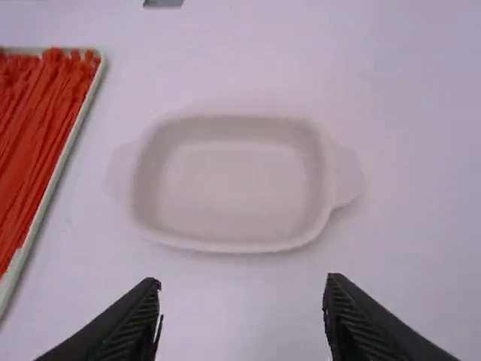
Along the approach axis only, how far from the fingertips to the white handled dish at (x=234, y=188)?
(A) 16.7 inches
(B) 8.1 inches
B

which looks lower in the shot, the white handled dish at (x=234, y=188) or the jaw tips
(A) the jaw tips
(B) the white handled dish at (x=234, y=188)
A

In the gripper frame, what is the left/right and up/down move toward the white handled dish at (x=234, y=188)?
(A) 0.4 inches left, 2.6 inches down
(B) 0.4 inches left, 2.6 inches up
A

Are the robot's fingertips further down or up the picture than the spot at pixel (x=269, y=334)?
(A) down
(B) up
B

